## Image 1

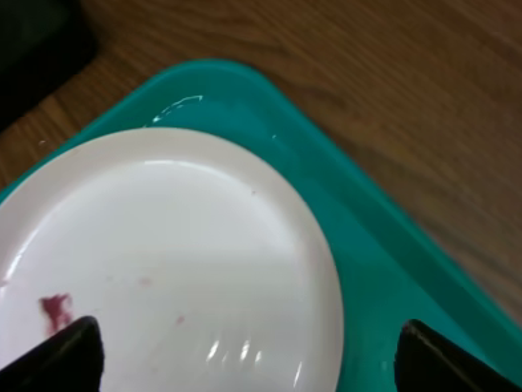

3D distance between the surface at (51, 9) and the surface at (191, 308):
21.8 centimetres
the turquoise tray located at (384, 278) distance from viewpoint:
21.1 centimetres
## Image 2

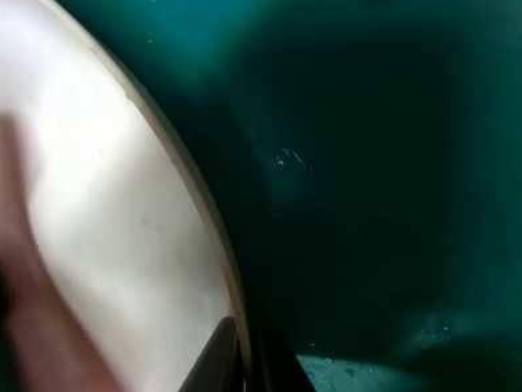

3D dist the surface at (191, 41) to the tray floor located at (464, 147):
5.6 centimetres
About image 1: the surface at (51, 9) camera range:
27.8 centimetres
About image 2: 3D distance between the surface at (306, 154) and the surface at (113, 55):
4.7 centimetres
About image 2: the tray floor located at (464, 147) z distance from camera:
7.9 centimetres
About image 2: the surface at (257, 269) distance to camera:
9.6 centimetres
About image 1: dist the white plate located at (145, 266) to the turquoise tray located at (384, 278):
12.0 centimetres
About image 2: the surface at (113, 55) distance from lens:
9.1 centimetres
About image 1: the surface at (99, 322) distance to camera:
21.4 centimetres
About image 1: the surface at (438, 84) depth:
24.3 centimetres
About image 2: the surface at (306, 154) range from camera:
8.7 centimetres
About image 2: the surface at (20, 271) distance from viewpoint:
11.2 centimetres
